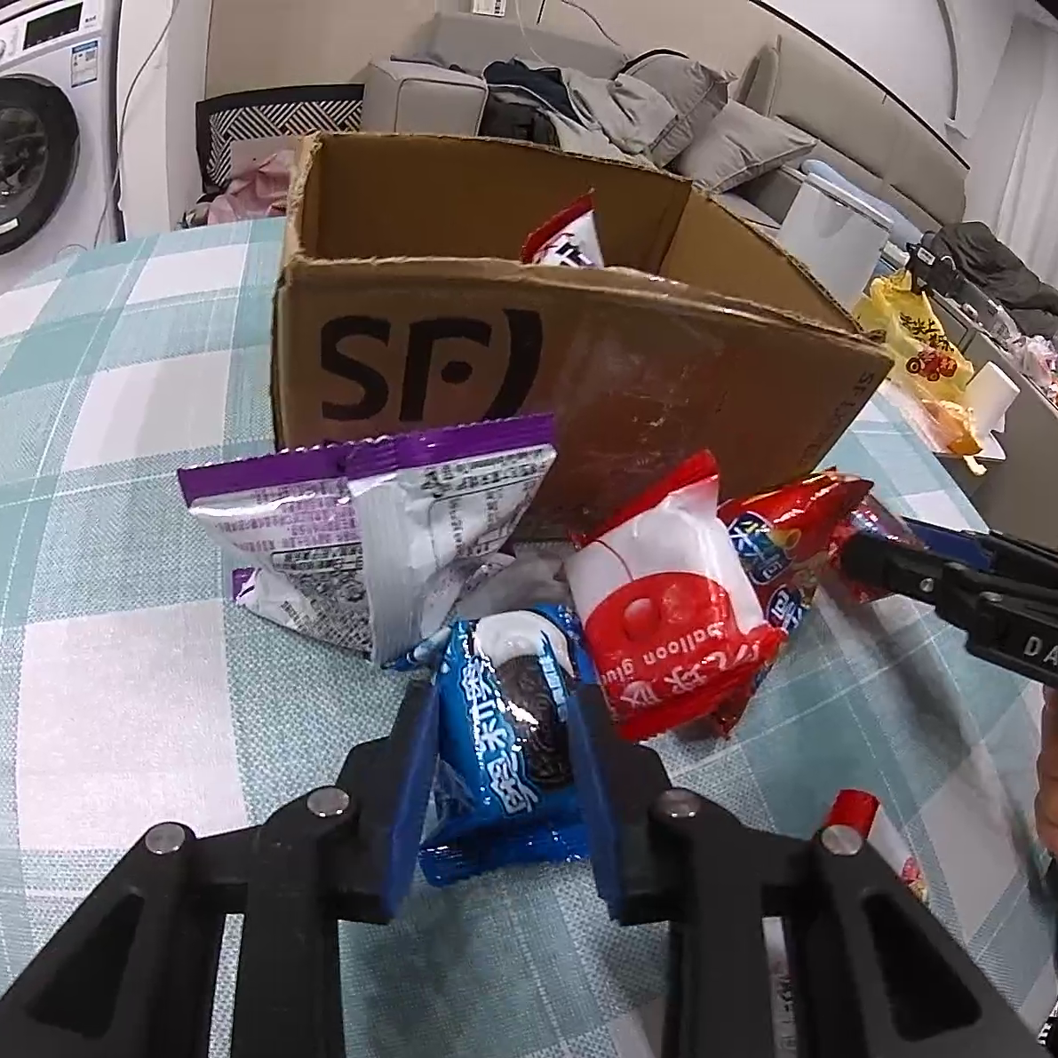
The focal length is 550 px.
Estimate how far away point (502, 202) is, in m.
0.275
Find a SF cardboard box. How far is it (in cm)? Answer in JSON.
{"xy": [412, 318], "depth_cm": 13.5}
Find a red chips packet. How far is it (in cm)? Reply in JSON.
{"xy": [679, 631], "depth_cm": 14.9}
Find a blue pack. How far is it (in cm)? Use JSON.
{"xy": [506, 799], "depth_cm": 11.8}
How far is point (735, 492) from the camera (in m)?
0.243
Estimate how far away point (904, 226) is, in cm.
176.5
